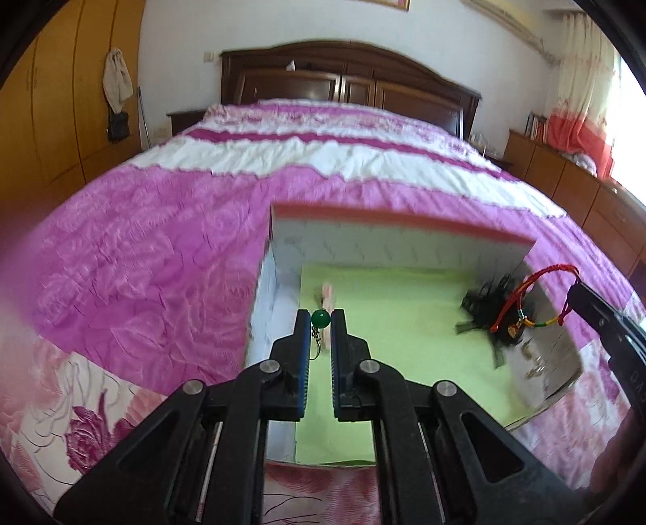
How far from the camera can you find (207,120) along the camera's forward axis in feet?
3.078

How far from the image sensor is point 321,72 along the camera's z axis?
1396 mm

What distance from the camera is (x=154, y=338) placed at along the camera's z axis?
0.160 metres

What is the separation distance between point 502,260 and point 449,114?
1.874m

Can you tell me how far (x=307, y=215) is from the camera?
0.182 m

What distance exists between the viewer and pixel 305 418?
0.135 meters

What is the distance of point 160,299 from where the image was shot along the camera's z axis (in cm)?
18.9

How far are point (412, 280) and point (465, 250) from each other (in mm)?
61

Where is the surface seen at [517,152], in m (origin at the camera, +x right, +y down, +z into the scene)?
(1.751, -0.924, 1.509)

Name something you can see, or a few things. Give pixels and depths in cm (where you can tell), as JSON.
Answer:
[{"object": "bed", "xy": [162, 250], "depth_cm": 22.2}, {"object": "black hair accessory", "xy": [491, 311], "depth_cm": 19.3}, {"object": "green bead pendant", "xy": [320, 318]}]

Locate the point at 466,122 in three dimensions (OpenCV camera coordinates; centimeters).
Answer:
(121.9, -111.7, 155.8)

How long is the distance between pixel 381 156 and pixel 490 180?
44.3 cm

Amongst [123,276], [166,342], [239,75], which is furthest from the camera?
[239,75]

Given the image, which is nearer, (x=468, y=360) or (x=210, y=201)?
(x=468, y=360)

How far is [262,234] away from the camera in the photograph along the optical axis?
0.885 ft

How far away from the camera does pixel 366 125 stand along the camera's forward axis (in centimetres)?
105.5

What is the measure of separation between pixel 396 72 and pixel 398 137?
1.007 metres

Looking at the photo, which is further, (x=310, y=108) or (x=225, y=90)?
(x=225, y=90)
